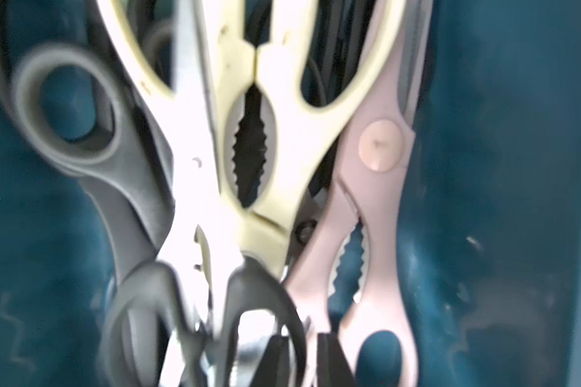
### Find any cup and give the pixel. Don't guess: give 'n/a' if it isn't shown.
n/a

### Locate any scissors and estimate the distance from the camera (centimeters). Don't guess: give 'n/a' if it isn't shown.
[292, 140], 9.8 centimeters

